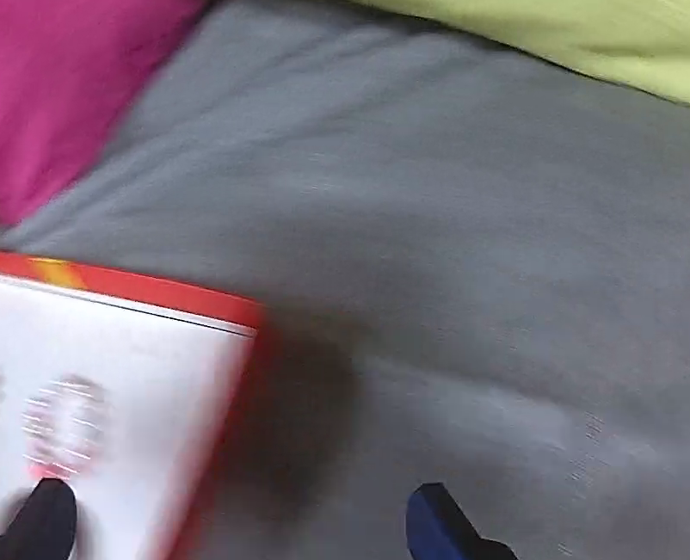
Q: Report the depth value at point (x=505, y=190).
A: 24.4 cm.
Q: As seen in the photo, which lies farther from the camera: point (x=530, y=80) or point (x=272, y=413)?
A: Point (x=530, y=80).
Q: I need to know: is point (x=123, y=464) nearer the camera than point (x=171, y=75) is?
A: Yes.
Q: What's the camera depth reading for point (x=107, y=398)?
A: 21.1 cm.
Q: What's the depth to point (x=571, y=116)?
A: 26.5 cm.
